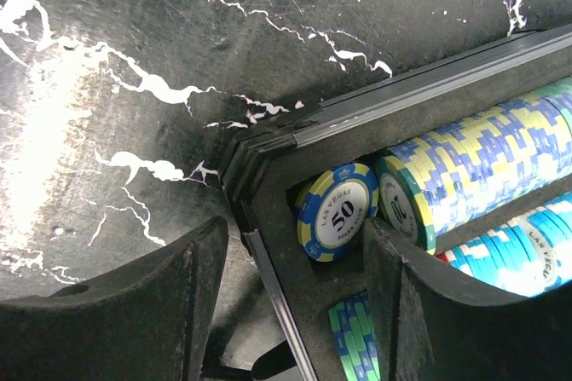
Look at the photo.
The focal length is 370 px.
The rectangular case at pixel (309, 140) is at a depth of twelve centimetres.
